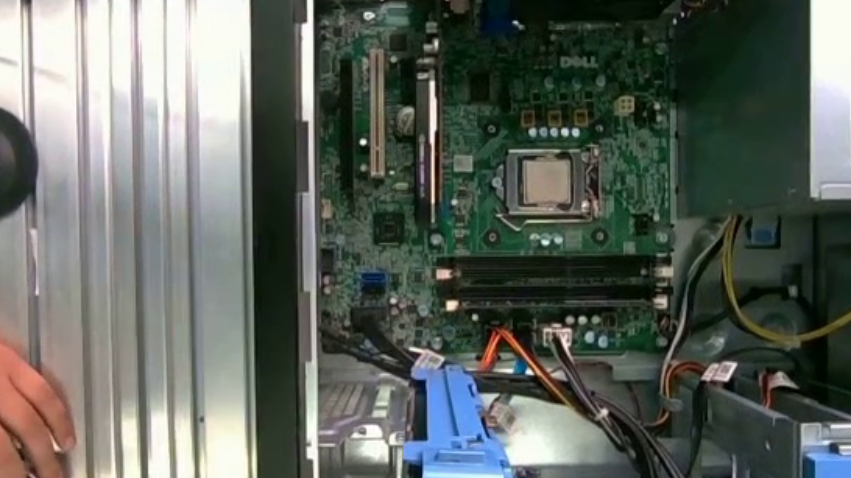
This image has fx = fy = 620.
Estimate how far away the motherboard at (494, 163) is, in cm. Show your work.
Actual span ≈ 20.0 cm
Edges: (493, 325), (496, 35)
Span in the image = √((496 - 493)² + (325 - 35)²) = 290 px
Distance from the camera = focal length · actual span / span in the image = 620 · 20.0 / 290 = 42.8 cm
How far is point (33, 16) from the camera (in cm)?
44.2
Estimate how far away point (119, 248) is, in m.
0.445
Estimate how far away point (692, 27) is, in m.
0.407
